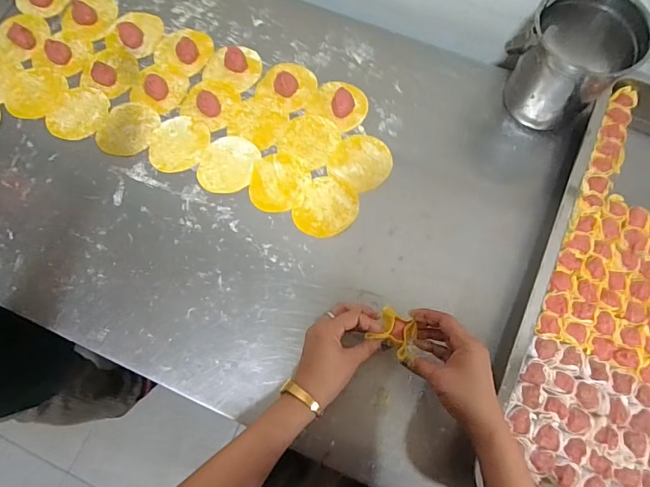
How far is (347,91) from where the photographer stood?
598mm

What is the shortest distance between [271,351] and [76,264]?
279mm

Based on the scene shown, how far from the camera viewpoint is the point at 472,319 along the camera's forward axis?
1.721 ft

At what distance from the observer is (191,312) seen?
0.53 metres

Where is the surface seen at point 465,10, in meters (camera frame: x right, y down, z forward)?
(0.203, -0.335, 0.617)

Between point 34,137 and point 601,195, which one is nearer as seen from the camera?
point 601,195

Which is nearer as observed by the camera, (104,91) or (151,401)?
(104,91)

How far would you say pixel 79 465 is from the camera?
1.17 m

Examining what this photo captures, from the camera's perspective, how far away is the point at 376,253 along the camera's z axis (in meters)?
0.55

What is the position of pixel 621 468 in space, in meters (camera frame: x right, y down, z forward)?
(0.318, 0.242, 0.442)

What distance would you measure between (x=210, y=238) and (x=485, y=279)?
366 mm

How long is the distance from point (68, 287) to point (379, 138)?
461 millimetres

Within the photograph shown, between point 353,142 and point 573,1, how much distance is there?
1.042 ft

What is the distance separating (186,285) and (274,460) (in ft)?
0.83

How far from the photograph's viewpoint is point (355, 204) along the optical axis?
56.9 cm

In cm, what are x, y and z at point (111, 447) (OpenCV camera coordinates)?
(-62.1, 59.5, 118.7)

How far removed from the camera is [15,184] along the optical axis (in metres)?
0.57

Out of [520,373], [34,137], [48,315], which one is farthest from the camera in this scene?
[34,137]

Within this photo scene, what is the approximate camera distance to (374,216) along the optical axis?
0.56 metres

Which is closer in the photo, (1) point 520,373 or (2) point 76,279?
(1) point 520,373

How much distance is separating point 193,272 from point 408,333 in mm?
281

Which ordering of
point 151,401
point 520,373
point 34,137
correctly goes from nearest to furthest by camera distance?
point 520,373 < point 34,137 < point 151,401

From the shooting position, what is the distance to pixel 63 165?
0.58 meters
